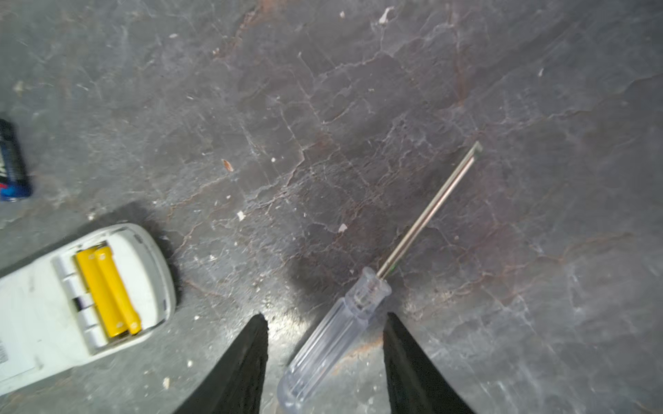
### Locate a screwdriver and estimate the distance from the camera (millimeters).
(323, 351), 120 millimeters

